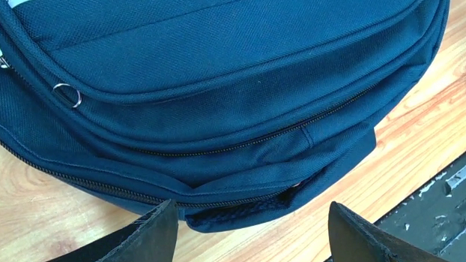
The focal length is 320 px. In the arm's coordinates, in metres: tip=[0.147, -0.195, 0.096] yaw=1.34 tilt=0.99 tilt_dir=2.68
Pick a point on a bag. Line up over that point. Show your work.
Bag: at (199, 97)
Where the gripper would land: (232, 204)
Error right in the image ≈ -0.023 m
Error up in the image ≈ 0.052 m
Image right, in the arm's axes = (cos(yaw), sin(yaw)) = (cos(1.34), sin(1.34)) = (0.229, 0.973)
Image up, in the arm's axes = (-sin(yaw), cos(yaw)) = (-0.973, 0.229)
Move = error right · image right + error up · image up = -0.023 · (0.229, 0.973) + 0.052 · (-0.973, 0.229) = (-0.056, -0.010) m
Target = tip + move = (0.147, -0.195) + (-0.056, -0.010) = (0.091, -0.205) m
Distance to move = √((-0.056)² + (-0.010)²) = 0.057 m
Lined up to begin with (within 0.02 m)? 0.057 ≥ 0.02, so no
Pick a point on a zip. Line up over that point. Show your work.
Zip: at (327, 112)
Where the gripper would land: (232, 204)
Error right in the image ≈ 0.055 m
Error up in the image ≈ 0.054 m
Image right, in the arm's axes = (cos(yaw), sin(yaw)) = (cos(1.34), sin(1.34)) = (0.229, 0.973)
Image up, in the arm's axes = (-sin(yaw), cos(yaw)) = (-0.973, 0.229)
Move = error right · image right + error up · image up = 0.055 · (0.229, 0.973) + 0.054 · (-0.973, 0.229) = (-0.040, 0.066) m
Target = tip + move = (0.147, -0.195) + (-0.040, 0.066) = (0.107, -0.129) m
Distance to move = √((-0.040)² + 0.066²) = 0.077 m
Lined up to begin with (within 0.02 m)? 0.077 ≥ 0.02, so no
